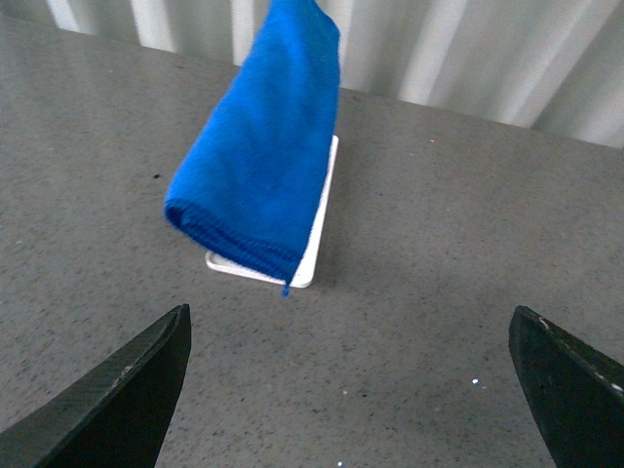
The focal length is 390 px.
From the viewpoint of this photo, the point at (234, 51) is 61.9 cm away.
Measured from the camera, the point at (437, 394) is 34.5 cm away.
The z-distance from the camera to the point at (210, 172) is 24.4 cm.
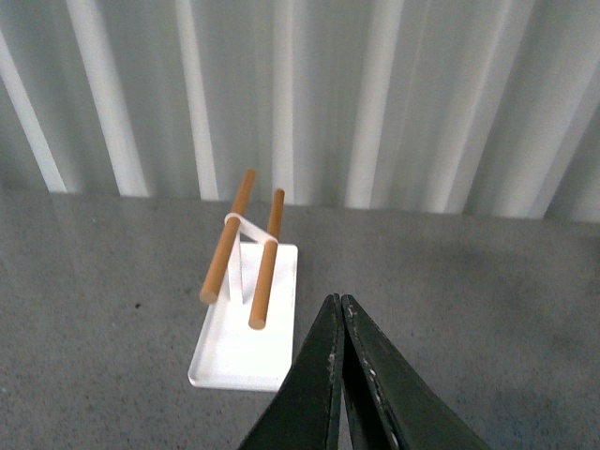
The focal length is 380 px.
From the viewpoint of this photo, the point at (521, 169) is 66.8 cm away.
Measured from the camera, the point at (570, 386) is 40.7 cm away.
The z-distance from the camera to the point at (106, 97) is 59.9 cm.
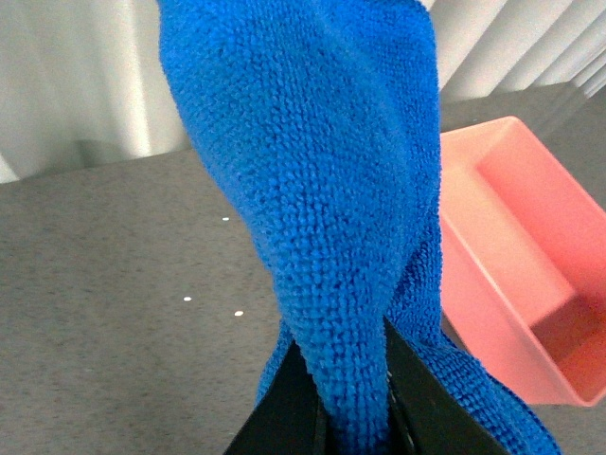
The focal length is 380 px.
From the viewpoint of this photo, the point at (433, 149) is 12.7 cm away.
Measured from the camera, the point at (199, 280) is 42.2 cm away.
The z-distance from the camera to the point at (307, 179) is 7.3 cm.
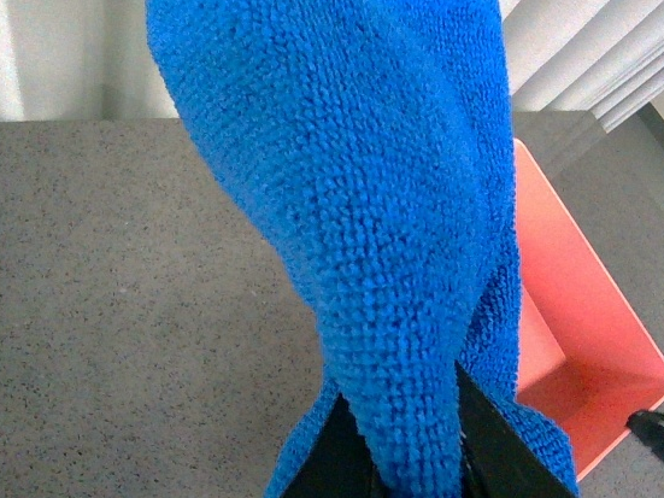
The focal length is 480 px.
From the viewpoint of this photo, the point at (93, 193) is 43.7 cm away.
Measured from the camera, the point at (566, 83) is 82.5 cm away.
The z-distance from the camera to the point at (301, 163) is 7.6 cm.
